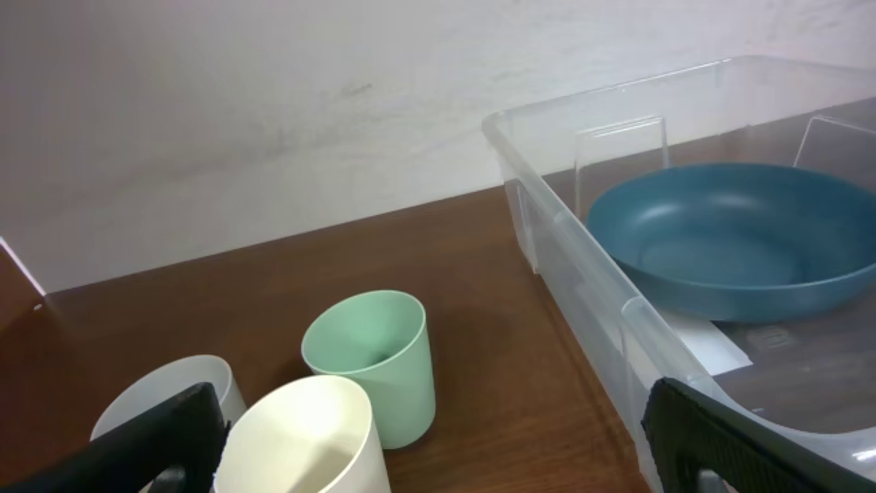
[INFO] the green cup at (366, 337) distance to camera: 320 millimetres
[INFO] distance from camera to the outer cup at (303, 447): 255 millimetres
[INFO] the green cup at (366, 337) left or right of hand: left
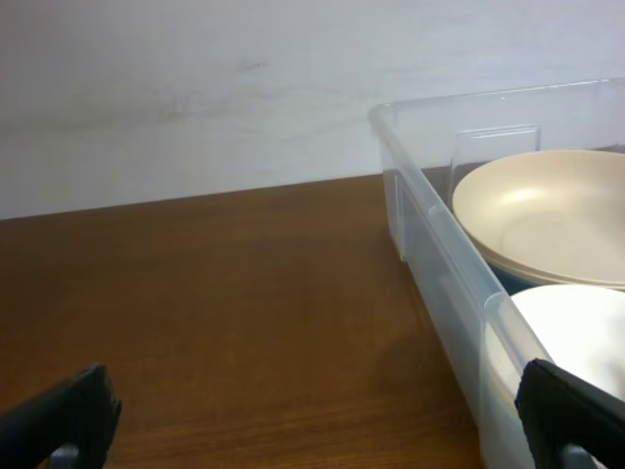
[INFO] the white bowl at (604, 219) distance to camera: 389 millimetres
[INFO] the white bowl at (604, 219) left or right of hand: right
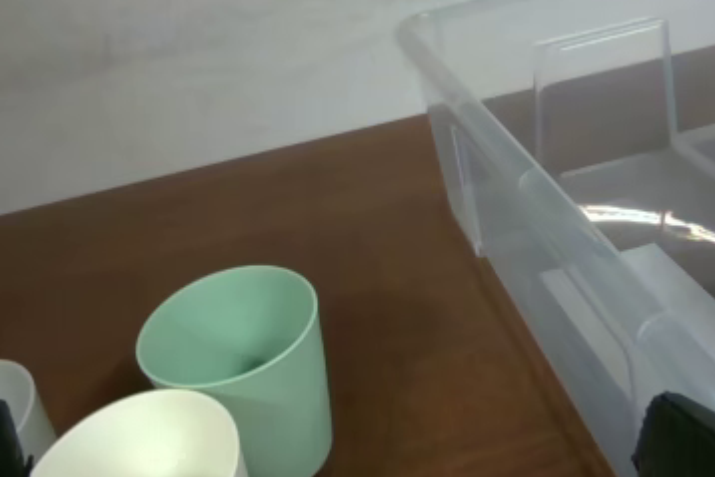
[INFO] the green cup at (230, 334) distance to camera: 320 millimetres
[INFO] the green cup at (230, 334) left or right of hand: left
